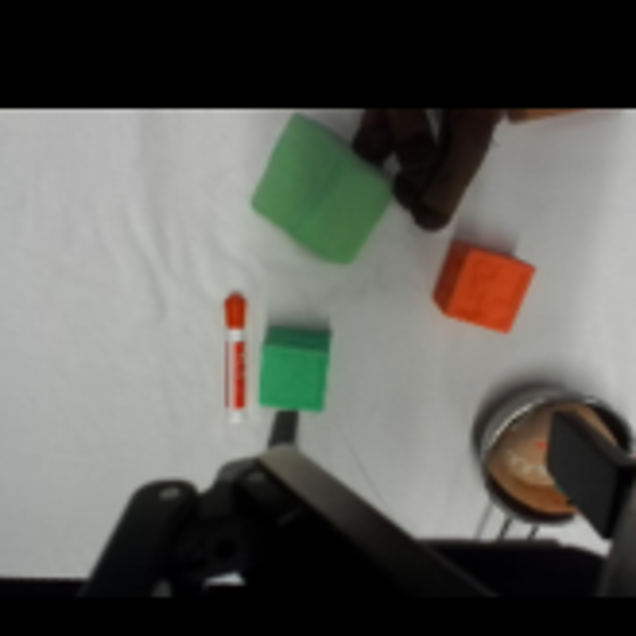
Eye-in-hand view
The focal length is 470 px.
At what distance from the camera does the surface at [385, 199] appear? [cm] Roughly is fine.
38 cm
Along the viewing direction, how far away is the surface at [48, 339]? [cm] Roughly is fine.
44 cm
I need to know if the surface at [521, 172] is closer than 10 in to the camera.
No
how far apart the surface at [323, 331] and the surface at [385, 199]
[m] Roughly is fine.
0.13 m
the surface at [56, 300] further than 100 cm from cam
No
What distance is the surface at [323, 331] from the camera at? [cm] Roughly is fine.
43 cm
